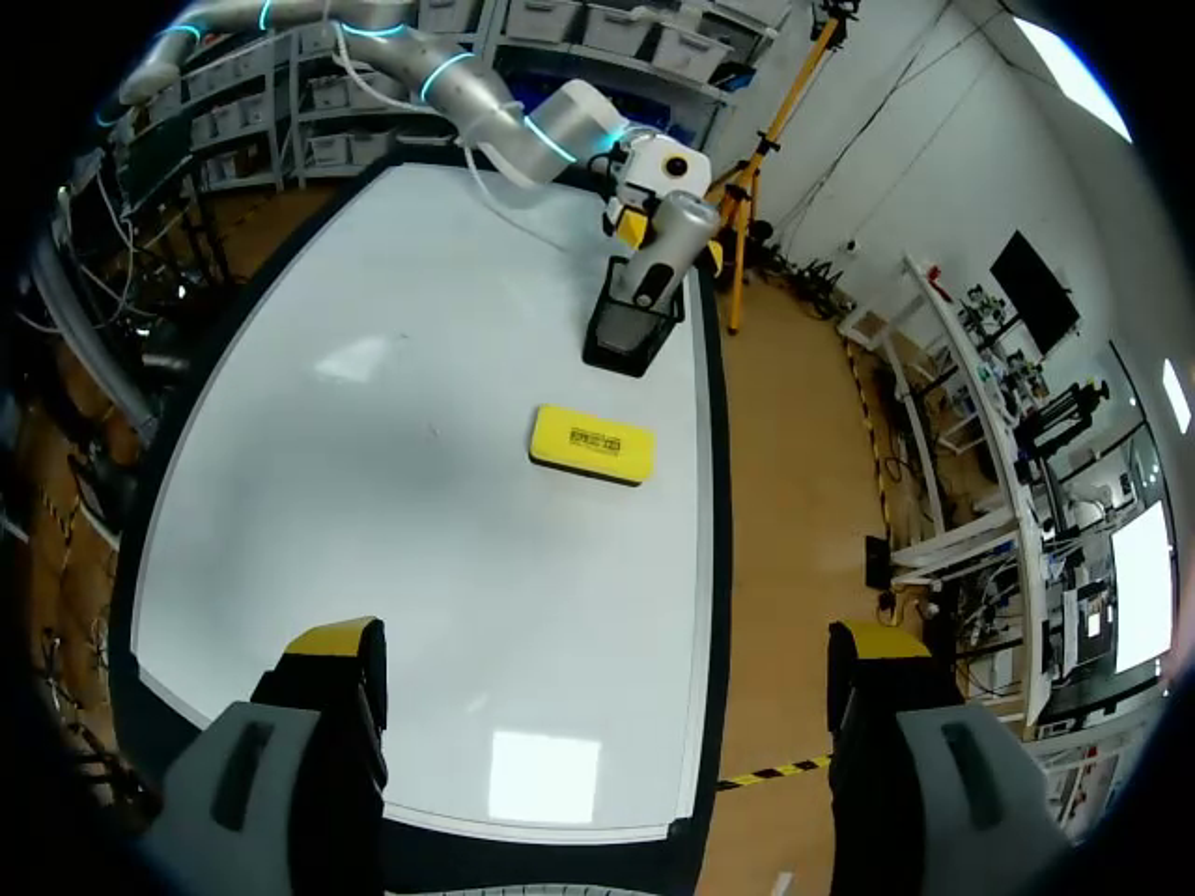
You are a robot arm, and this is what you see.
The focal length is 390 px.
How long is the yellow eraser at 570,439 please? A rough figure will do.
=> approx. 11 cm
Let me know the depth of the yellow eraser at 570,439. A rough figure will do.
=> approx. 34 cm
